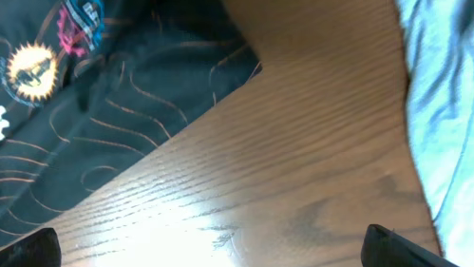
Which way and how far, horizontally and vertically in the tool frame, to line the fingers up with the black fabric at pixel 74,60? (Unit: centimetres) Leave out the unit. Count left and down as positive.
(9.6, -3.1)
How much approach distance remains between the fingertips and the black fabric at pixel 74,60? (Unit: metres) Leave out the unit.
0.149
